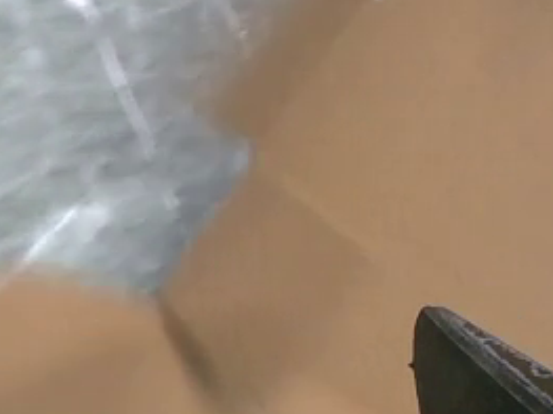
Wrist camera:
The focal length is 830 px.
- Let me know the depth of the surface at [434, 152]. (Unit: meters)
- 0.285 meters.
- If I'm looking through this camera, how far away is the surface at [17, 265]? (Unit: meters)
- 0.282 meters.
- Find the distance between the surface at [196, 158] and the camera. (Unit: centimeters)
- 36.5 centimeters.
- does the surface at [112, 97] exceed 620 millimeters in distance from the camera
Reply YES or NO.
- NO.
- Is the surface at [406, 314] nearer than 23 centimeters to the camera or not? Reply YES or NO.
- NO.
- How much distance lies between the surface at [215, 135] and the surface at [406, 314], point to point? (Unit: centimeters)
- 12.9 centimeters.
